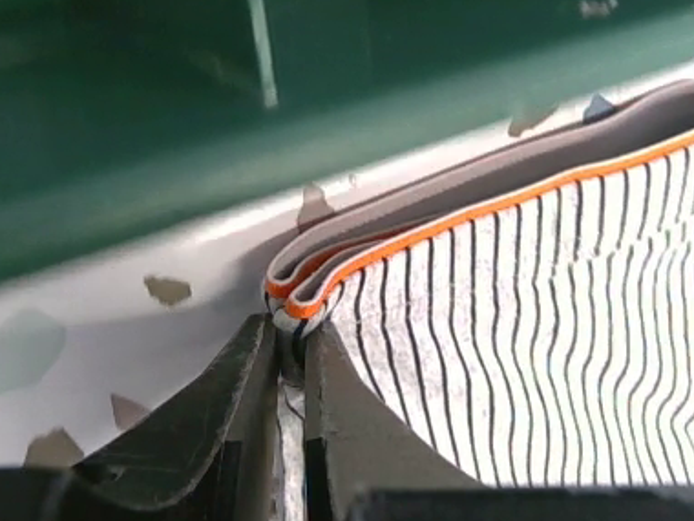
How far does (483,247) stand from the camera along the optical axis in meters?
0.176

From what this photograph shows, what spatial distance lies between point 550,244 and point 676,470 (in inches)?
4.98

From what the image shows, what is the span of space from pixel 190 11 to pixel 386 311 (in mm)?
115

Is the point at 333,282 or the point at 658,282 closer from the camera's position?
the point at 333,282

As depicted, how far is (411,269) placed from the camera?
16.7 cm

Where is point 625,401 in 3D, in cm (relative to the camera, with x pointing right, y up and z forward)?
(9.0, -4.5, 23.5)

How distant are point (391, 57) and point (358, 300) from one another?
0.339 ft

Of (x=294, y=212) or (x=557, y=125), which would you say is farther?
(x=557, y=125)

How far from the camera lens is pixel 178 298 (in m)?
0.144

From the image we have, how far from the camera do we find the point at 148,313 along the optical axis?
14.2cm

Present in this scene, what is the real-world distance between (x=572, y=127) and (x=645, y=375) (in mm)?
94

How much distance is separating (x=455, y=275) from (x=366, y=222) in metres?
0.030

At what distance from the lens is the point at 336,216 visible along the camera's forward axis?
0.514ft

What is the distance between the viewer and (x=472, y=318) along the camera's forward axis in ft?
0.605

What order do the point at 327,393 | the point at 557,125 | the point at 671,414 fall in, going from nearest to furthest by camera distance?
the point at 327,393 → the point at 557,125 → the point at 671,414

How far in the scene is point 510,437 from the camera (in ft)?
0.688

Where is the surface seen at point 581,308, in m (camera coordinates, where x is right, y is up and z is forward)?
(0.067, -0.013, 0.205)

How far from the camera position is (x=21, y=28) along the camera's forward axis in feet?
0.318

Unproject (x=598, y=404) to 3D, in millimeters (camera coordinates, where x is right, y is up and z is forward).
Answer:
(79, -45, 228)

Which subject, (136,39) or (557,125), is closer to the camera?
(136,39)

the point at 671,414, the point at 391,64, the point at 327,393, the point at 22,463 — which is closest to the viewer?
the point at 391,64

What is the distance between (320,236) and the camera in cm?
15.5

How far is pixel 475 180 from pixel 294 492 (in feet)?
0.282
